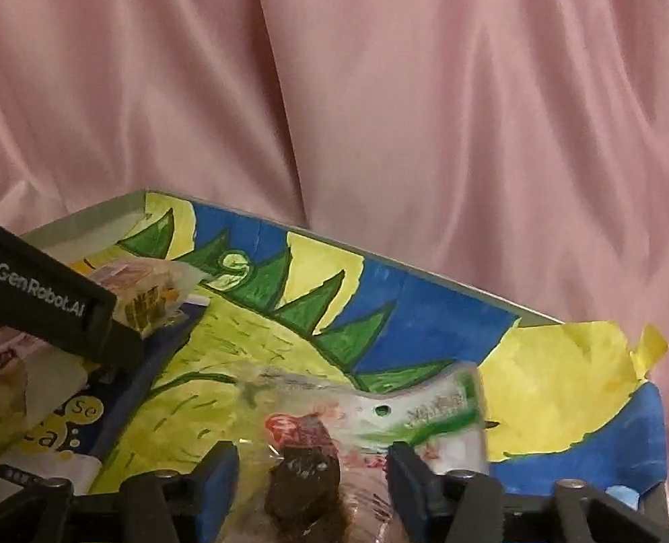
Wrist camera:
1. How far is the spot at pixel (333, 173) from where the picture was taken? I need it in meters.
0.330 m.
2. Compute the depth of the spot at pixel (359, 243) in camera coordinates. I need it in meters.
0.344 m.
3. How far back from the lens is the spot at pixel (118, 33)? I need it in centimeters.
33.0 cm.
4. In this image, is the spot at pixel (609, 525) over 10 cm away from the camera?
No.
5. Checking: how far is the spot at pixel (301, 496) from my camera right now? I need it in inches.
5.9 in.
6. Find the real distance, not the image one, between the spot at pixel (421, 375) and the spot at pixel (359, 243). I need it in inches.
4.6 in.
